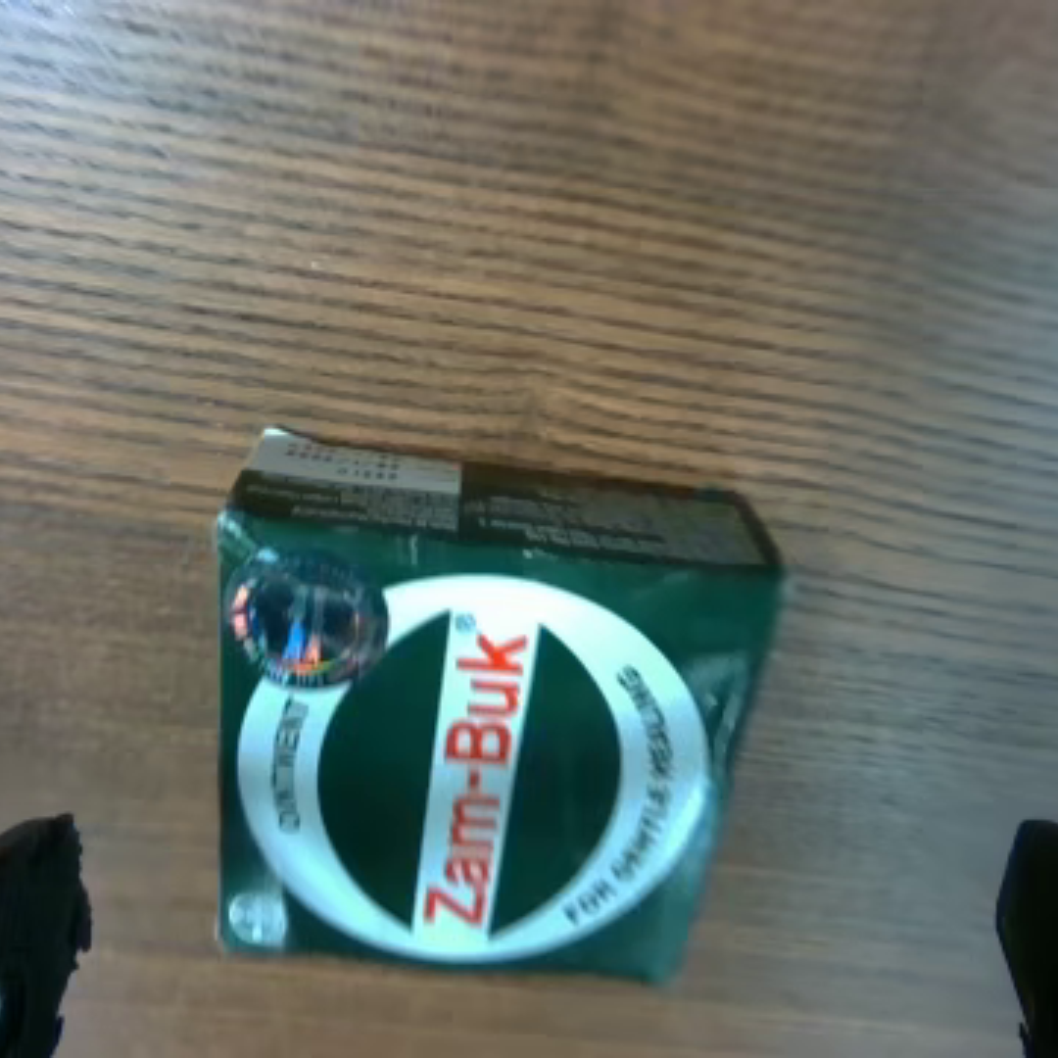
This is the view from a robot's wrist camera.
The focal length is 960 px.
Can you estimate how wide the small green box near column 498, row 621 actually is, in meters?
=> Width-wise, the small green box near column 498, row 621 comes in at 0.059 m.
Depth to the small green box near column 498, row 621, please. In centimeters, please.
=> Relative to the camera, the small green box near column 498, row 621 sits at a depth of 10.5 cm.
